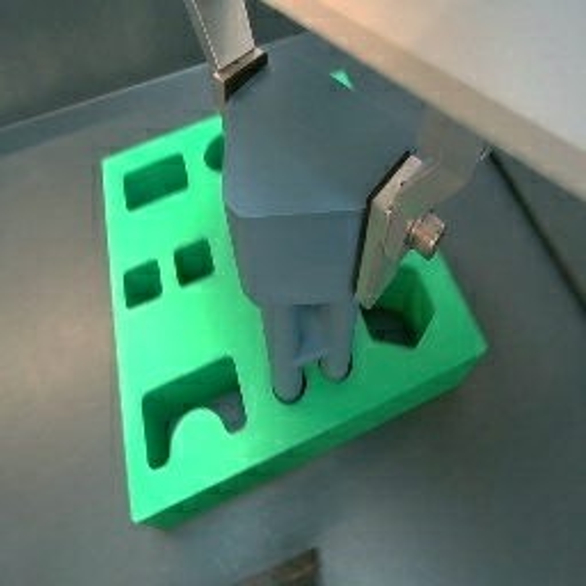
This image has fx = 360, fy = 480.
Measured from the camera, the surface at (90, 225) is 13.5 inches away.
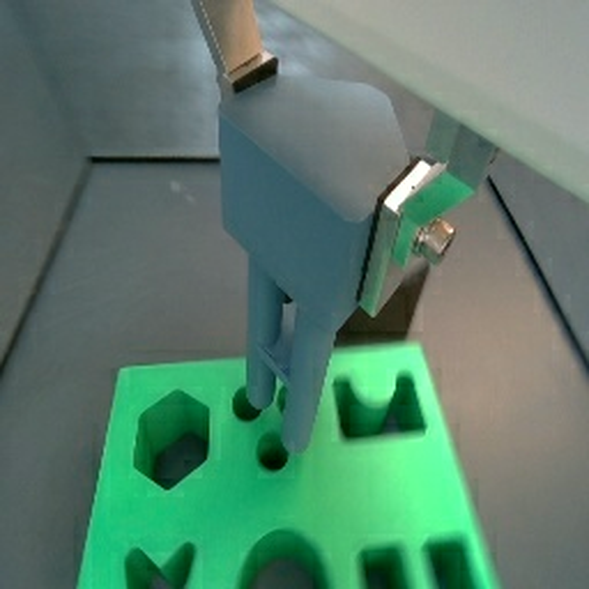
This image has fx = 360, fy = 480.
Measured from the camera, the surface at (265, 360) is 7.4 inches away.
